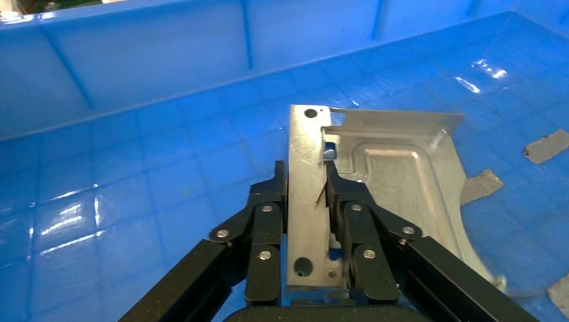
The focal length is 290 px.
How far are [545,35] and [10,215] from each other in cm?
58.6

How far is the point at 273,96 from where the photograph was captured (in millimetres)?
290

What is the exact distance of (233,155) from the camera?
0.800 feet

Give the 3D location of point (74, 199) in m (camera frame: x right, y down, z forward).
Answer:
(-0.158, 0.026, 0.218)

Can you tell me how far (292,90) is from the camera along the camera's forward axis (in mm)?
297

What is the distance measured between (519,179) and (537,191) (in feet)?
0.048

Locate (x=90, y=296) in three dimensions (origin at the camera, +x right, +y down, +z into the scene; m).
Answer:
(-0.119, 0.080, 0.176)

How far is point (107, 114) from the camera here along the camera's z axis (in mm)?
272

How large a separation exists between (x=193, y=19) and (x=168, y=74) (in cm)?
5.5

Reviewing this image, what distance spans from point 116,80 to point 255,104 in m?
0.124

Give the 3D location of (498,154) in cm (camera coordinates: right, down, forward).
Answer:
(18.3, -0.9, 24.9)

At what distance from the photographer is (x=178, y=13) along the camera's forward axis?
0.235 metres

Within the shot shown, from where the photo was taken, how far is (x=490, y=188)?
22.8cm

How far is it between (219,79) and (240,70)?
24 mm

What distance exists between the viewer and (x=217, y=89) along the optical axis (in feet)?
0.970

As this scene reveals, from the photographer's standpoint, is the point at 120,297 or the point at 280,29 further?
the point at 280,29

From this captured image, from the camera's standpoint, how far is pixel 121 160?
24.0 cm

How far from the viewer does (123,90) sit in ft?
0.859

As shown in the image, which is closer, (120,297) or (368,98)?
(120,297)

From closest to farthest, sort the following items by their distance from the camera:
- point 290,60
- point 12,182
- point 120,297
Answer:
point 120,297, point 12,182, point 290,60

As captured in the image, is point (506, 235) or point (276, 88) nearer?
point (506, 235)

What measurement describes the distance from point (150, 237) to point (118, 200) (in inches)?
1.71

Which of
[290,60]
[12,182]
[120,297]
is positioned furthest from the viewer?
[290,60]
